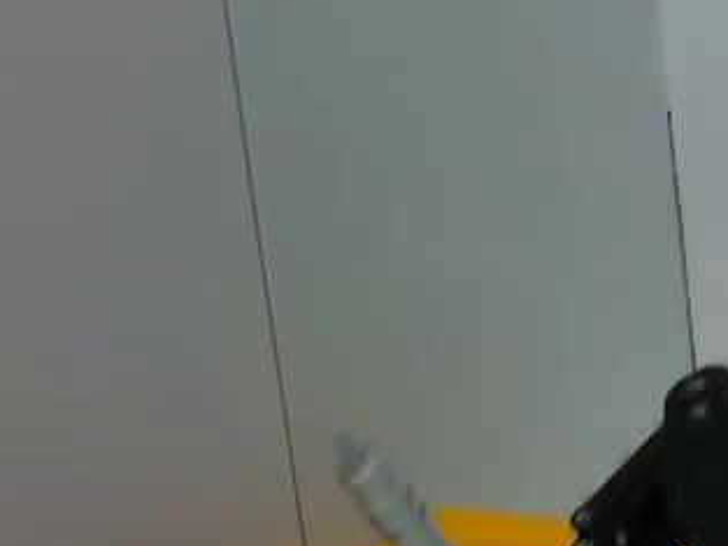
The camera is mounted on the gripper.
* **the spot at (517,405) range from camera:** 65.4 centimeters
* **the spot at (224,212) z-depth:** 47.0 centimeters
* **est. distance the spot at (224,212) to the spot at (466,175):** 17.1 centimeters
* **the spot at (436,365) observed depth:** 58.9 centimeters
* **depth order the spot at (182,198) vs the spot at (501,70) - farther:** the spot at (501,70)
